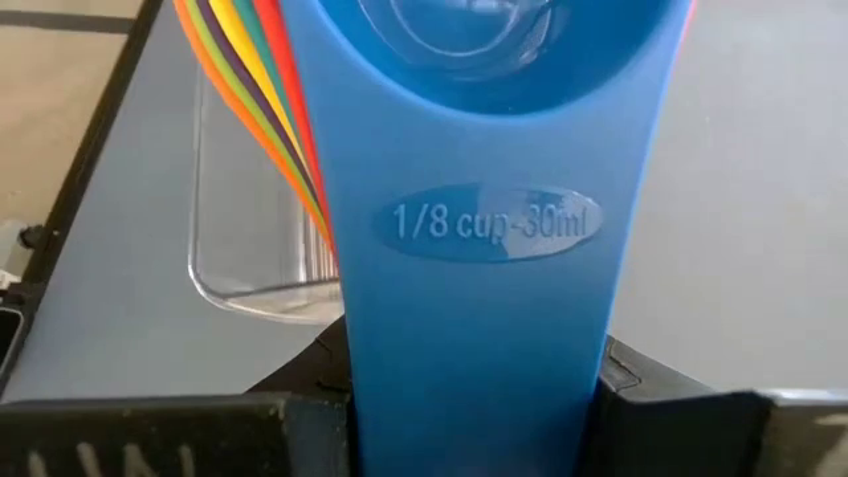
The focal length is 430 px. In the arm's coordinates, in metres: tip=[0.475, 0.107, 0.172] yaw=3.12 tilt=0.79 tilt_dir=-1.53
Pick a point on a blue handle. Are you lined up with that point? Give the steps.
Blue handle: at (484, 265)
Spot straight below the gripper: (465, 314)
Offset right in the image ≈ 0.000 m
Offset up in the image ≈ -0.008 m, after correcting for the viewing angle (in raw pixels, the point is above the landing spot)
Image right, in the arm's axes = (cos(yaw), sin(yaw)) = (cos(3.12), sin(3.12)) = (-1.000, 0.022)
Image up, in the arm's axes = (-sin(yaw), cos(yaw)) = (-0.022, -1.000)
Move = offset right × image right + offset up × image up = 0.000 × (-1.000, 0.022) + (-0.008) × (-0.022, -1.000) = (0.000, 0.008) m
Target = tip + move = (0.475, 0.107) + (0.000, 0.008) = (0.475, 0.115) m
Length of the move = √(0.000² + 0.008²) = 0.008 m
Lined up (within 0.02 m)? 0.008 < 0.02, so yes
